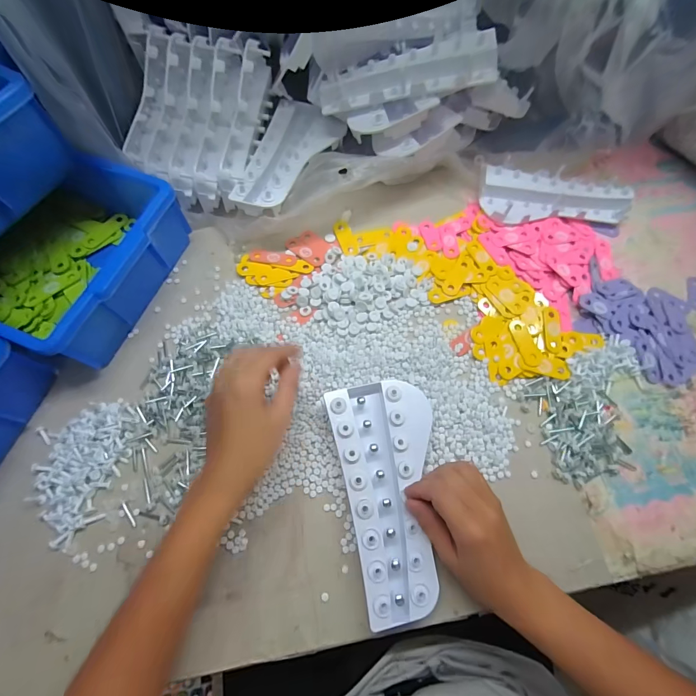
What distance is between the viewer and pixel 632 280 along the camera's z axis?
50.9 cm

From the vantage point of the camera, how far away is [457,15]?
0.464 metres

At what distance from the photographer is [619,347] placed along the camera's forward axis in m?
0.449

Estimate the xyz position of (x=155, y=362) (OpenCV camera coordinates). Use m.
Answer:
(-0.246, 0.018, 0.439)

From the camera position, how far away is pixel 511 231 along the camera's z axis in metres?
0.514

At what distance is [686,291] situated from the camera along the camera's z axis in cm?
50.7

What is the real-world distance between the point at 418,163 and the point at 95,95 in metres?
0.417

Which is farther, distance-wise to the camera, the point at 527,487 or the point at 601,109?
the point at 601,109

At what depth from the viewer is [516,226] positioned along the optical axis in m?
0.519

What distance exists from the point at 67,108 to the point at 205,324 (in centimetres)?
27.2

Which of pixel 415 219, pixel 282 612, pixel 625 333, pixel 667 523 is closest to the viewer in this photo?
pixel 282 612

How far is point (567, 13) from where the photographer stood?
40.2cm

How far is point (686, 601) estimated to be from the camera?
533 millimetres

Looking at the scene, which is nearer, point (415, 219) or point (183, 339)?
point (183, 339)

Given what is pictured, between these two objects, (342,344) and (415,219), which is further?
(415,219)

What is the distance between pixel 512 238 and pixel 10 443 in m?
0.699

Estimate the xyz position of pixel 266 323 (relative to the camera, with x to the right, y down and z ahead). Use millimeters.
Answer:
(-109, -33, 460)

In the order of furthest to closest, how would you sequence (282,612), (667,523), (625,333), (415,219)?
1. (415,219)
2. (625,333)
3. (667,523)
4. (282,612)

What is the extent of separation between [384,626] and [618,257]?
578 mm

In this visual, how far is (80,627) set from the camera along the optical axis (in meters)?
0.334

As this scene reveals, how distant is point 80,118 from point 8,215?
137 mm

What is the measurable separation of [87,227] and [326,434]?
464 millimetres

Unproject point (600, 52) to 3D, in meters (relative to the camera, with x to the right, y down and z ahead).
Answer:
(0.303, -0.355, 0.413)
